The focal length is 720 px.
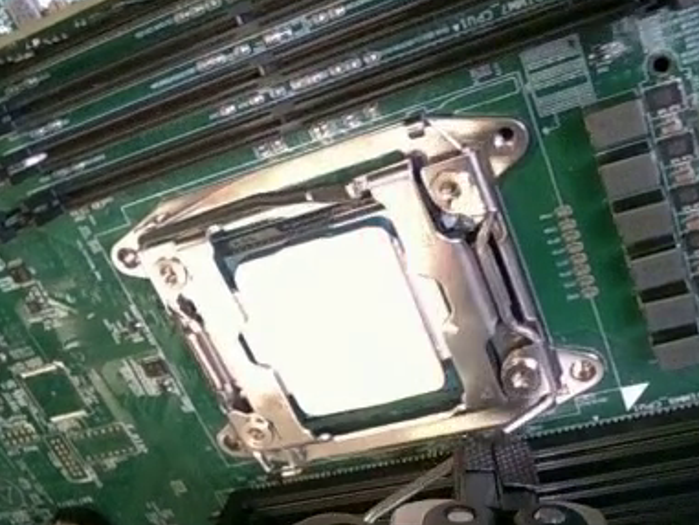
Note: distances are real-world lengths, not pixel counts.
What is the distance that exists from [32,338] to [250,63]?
103 mm

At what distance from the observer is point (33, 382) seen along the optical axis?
21.0 centimetres

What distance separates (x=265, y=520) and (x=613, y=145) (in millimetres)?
138

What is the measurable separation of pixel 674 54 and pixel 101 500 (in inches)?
7.80

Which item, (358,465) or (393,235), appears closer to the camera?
(393,235)

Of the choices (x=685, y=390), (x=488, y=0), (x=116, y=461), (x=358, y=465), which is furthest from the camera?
(x=116, y=461)

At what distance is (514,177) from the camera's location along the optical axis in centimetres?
14.6

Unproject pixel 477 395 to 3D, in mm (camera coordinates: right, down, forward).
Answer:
(29, 30, 162)

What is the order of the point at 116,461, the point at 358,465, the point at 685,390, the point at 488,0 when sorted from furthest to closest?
the point at 116,461
the point at 358,465
the point at 685,390
the point at 488,0

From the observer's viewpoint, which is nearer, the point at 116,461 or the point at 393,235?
the point at 393,235

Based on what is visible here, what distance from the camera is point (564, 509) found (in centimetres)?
11.0

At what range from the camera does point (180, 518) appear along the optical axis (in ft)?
0.719

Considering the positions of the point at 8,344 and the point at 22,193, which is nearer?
the point at 22,193

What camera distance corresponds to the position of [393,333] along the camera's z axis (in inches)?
6.34

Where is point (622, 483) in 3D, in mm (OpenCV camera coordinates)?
(65, 53, 166)

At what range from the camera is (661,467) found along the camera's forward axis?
0.532 feet

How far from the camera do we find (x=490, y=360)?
0.520ft

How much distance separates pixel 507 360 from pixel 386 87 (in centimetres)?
6.6

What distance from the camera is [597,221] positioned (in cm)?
14.5

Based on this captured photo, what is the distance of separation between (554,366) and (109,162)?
11.1 cm

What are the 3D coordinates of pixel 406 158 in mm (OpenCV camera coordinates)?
(12, -21, 147)

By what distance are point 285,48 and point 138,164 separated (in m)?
0.045

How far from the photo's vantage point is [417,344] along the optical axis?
0.161 metres
